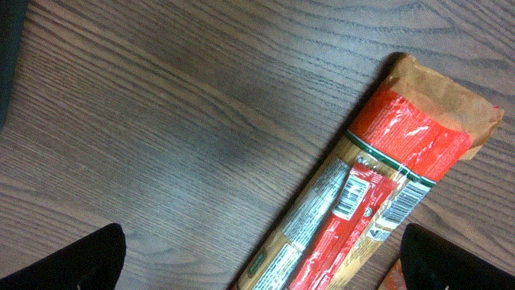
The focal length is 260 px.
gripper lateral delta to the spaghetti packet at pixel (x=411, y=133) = right: 106 millimeters
